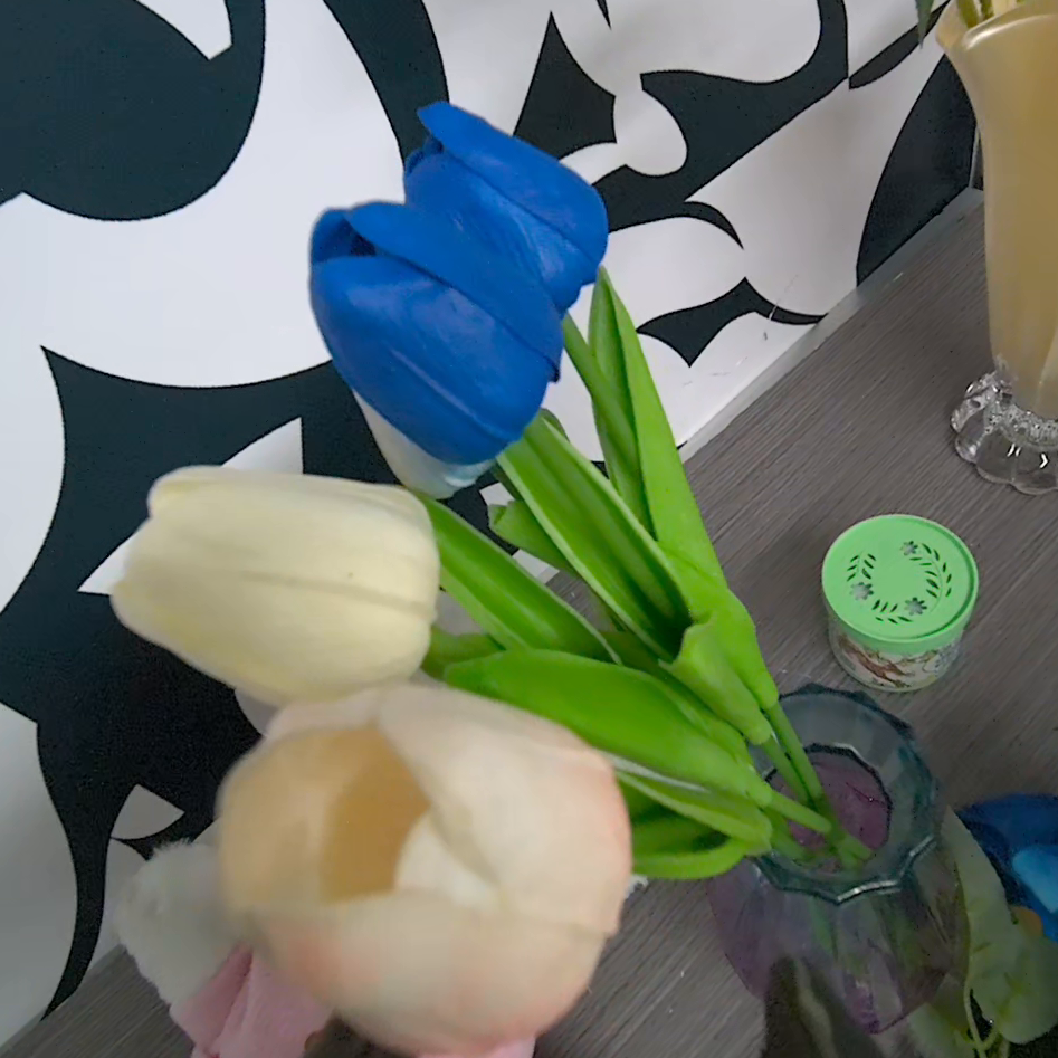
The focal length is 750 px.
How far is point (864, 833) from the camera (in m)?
0.211
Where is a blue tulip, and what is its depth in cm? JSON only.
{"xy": [485, 177], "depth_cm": 13.9}
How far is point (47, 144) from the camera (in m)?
0.250
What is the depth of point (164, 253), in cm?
28.6
